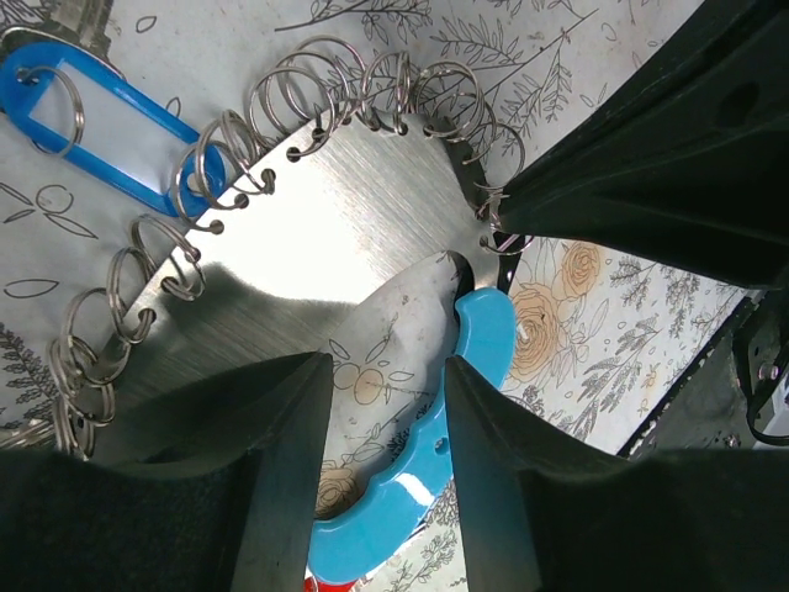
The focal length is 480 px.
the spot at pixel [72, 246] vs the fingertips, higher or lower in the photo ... higher
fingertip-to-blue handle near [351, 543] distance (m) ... 0.065
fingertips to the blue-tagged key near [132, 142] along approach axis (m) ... 0.020
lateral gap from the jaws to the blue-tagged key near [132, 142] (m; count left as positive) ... 0.059
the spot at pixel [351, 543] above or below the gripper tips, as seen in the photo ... below
